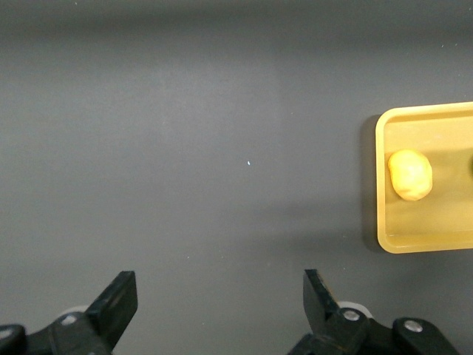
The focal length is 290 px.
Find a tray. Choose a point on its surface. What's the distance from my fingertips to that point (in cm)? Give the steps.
Where the fingertips would meet: at (220, 289), depth: about 16.4 cm
Tray: at (436, 222), depth: about 54.4 cm
Forward = object depth - fingertip depth = 54.4 - 16.4 = 38.0 cm
Right of the fingertips: about 38.9 cm
Down from the fingertips: about 1.7 cm
Straight-line distance = sqrt(forward^2 + right^2 + down^2) = sqrt(38.0^2 + 38.9^2 + 1.7^2) = 54.4 cm
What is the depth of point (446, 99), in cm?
51.7
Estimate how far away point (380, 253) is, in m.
0.557
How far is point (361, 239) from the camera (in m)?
0.555
